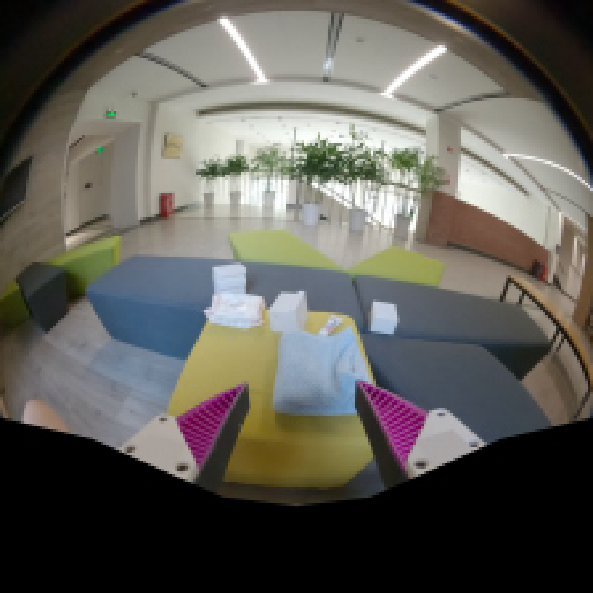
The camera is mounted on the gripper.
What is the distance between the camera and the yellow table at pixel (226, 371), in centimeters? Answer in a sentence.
The yellow table at pixel (226, 371) is at a depth of 45.9 centimeters.
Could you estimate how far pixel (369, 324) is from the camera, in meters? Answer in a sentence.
In this image, the depth of pixel (369, 324) is roughly 0.723 meters.
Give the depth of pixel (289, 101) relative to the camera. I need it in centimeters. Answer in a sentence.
Pixel (289, 101) has a depth from the camera of 441.4 centimeters.
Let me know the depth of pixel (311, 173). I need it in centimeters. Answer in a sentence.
The depth of pixel (311, 173) is 377.4 centimeters.
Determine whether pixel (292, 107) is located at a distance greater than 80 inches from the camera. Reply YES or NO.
YES
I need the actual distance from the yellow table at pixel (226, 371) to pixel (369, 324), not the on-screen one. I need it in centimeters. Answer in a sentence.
The straight-line distance between the yellow table at pixel (226, 371) and pixel (369, 324) is 47.2 centimeters.
